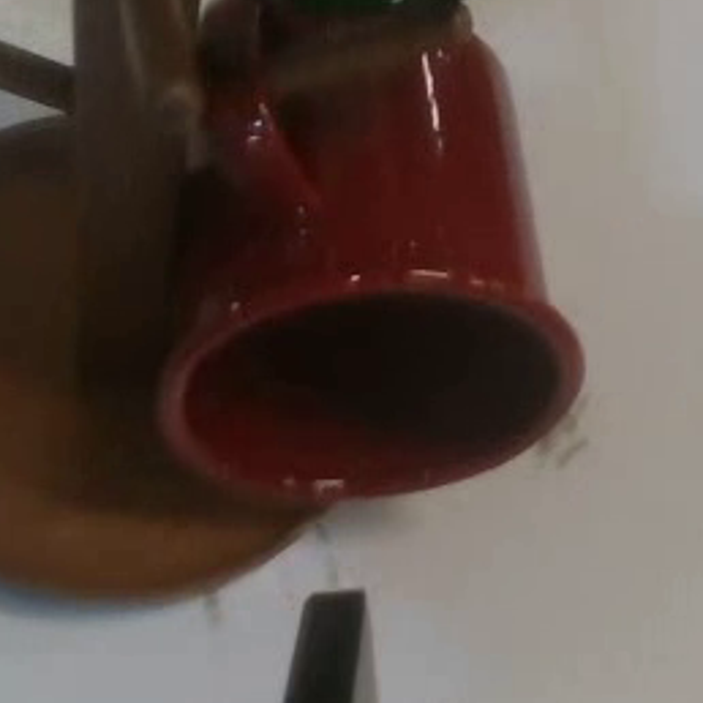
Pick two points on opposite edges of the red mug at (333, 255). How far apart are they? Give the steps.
Real size ~ 8.3 cm
Edge pixels: (181, 238), (544, 280)
Size in the image = sqrt((544 - 181)**2 + (280 - 238)**2) = 365 px
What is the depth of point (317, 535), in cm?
45.2
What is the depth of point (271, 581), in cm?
44.3
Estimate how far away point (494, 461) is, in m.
0.409
